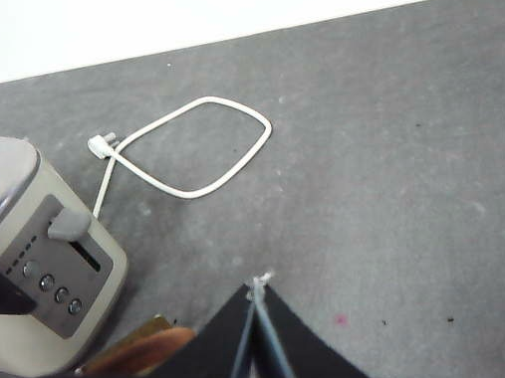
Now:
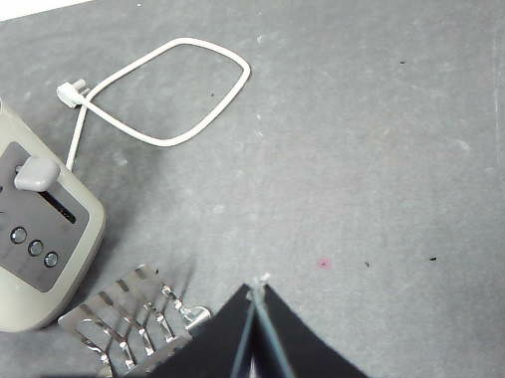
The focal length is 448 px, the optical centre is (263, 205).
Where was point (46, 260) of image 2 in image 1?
[70, 307]
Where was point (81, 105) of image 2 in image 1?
[110, 157]
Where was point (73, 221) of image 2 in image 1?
[97, 269]
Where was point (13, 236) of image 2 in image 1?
[42, 283]
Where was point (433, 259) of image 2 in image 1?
[451, 320]
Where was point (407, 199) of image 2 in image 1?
[424, 258]
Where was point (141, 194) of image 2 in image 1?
[163, 244]
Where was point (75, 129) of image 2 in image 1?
[103, 179]
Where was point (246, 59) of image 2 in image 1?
[268, 117]
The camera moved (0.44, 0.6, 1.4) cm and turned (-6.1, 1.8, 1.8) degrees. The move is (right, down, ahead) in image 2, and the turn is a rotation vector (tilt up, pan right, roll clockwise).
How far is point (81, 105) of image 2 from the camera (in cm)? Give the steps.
Same point in image 1: (110, 157)
Lens distortion: small
Without the rotation = (110, 157) rotated by (6.1, -1.8, -1.8) degrees = (89, 112)
Disparity in x = 89 − 81 = 8 px, too small to triangulate
Depth by eye ≈ 60.4 cm
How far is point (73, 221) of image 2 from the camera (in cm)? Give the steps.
Same point in image 1: (97, 269)
Lens distortion: small
Without the rotation = (97, 269) rotated by (6.1, -1.8, -1.8) degrees = (84, 227)
Disparity in x = 84 − 73 = 11 px
Pixels from centre = 84 − 263 = -179 px
Depth = (focal length × move right − pixels from centre × move ahead) / disparity = (448 × 0.44 − (-179) × 1.4) / 11 = (197.12 − (-250.6)) / 11 = 447.72 / 11 = 40.7 cm
